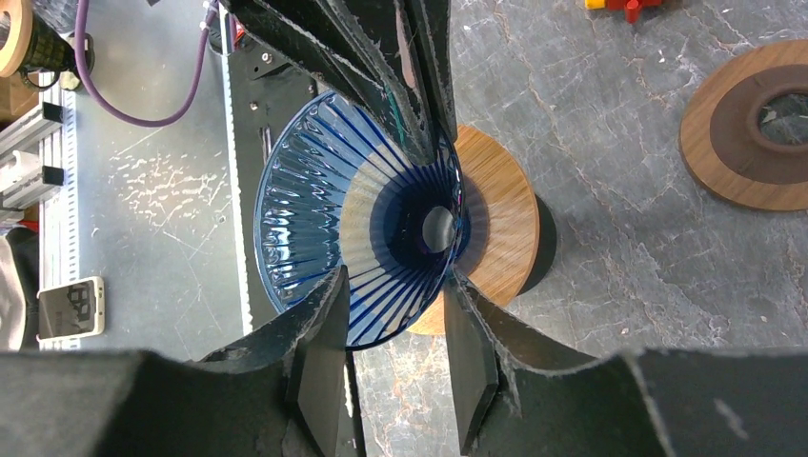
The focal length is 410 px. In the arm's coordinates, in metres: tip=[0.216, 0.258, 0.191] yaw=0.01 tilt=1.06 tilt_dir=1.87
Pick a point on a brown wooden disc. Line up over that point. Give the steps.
Brown wooden disc: pixel (750, 168)
Spot straight below the gripper: (510, 273)
Offset right in the picture ~ 0.146 m
Offset up in the picture ~ 0.063 m
Picture right, in the arm's axes = (cos(yaw), sin(yaw)) = (cos(0.01), sin(0.01)) = (1.000, 0.010)
Picture up, in the arm's axes = (-sin(yaw), cos(yaw)) = (-0.010, 1.000)
Move = offset right * picture right + offset up * picture up = 0.146 * (1.000, 0.010) + 0.063 * (-0.010, 1.000) = (0.145, 0.064) m
Goal = tip + move = (0.216, 0.258) + (0.145, 0.064) = (0.361, 0.322) m
Length of the move = sqrt(0.145**2 + 0.064**2) = 0.158 m
Lined up before moving (within 0.02 m)? 0.158 >= 0.02, so no
